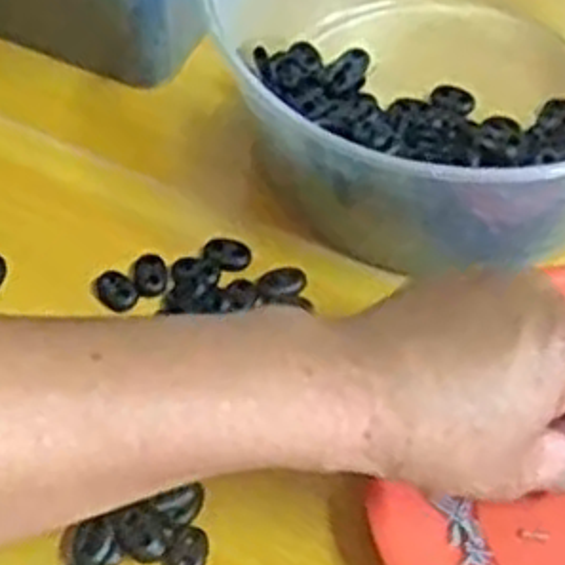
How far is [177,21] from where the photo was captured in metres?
0.588

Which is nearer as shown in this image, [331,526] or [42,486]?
[42,486]

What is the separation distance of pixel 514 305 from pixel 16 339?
6.56 inches

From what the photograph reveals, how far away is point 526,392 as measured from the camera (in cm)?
38.0

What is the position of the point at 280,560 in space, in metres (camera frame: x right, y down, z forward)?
(-0.001, 0.109, 0.452)

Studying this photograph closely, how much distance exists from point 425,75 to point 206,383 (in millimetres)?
302

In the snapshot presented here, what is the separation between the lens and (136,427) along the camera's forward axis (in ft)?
1.102

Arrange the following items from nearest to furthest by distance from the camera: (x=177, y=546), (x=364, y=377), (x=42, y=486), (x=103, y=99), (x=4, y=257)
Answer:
(x=42, y=486) → (x=364, y=377) → (x=177, y=546) → (x=4, y=257) → (x=103, y=99)

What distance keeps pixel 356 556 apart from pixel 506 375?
0.115 metres

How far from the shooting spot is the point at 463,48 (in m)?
0.611

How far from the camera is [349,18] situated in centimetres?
62.8

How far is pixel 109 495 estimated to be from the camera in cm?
34.5

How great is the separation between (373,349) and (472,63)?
0.885 feet

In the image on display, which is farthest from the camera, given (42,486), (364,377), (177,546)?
(177,546)

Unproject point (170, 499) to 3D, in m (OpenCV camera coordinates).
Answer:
(-0.045, 0.086, 0.461)

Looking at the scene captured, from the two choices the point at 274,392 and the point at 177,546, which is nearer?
the point at 274,392

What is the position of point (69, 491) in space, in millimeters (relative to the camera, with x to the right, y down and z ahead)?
(-63, 61, 339)

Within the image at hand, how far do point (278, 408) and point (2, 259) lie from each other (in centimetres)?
22.9

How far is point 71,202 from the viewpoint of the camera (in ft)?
1.858

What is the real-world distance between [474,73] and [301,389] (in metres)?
0.295

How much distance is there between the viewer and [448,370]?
1.242 feet

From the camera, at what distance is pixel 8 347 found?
0.338 meters

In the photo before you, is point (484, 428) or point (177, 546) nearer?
point (484, 428)
